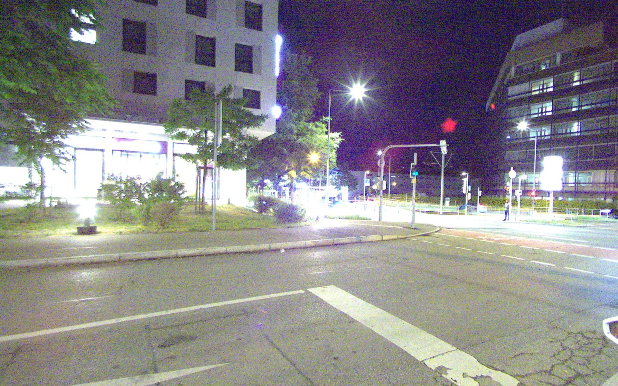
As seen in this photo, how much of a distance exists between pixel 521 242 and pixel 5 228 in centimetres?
1470

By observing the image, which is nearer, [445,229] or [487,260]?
[487,260]

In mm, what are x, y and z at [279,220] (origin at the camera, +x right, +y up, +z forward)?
(-1218, -925, 12011)

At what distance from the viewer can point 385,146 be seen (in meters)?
22.4

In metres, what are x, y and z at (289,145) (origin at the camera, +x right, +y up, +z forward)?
(-2.20, 4.73, 31.42)

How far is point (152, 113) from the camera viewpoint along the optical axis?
62.4 ft

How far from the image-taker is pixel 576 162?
161 feet

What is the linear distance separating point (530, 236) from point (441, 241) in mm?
4681

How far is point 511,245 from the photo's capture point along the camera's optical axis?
968 cm

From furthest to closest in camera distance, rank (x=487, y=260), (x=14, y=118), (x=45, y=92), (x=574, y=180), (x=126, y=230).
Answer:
(x=574, y=180)
(x=45, y=92)
(x=14, y=118)
(x=126, y=230)
(x=487, y=260)

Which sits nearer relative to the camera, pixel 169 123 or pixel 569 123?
pixel 169 123

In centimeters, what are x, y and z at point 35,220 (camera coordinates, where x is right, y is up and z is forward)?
(-806, -70, 927)

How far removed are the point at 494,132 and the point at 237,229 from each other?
7123 centimetres

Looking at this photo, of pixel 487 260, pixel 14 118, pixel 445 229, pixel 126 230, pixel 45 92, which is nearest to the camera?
pixel 487 260

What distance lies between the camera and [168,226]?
9.17 m

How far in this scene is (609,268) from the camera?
272 inches

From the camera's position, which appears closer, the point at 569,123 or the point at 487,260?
the point at 487,260

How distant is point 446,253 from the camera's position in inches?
313

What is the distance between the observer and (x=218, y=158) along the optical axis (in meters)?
13.5

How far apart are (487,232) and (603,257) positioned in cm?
525

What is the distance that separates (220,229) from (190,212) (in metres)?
4.98

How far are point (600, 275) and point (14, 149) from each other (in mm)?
13792

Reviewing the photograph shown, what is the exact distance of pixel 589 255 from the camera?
8286mm
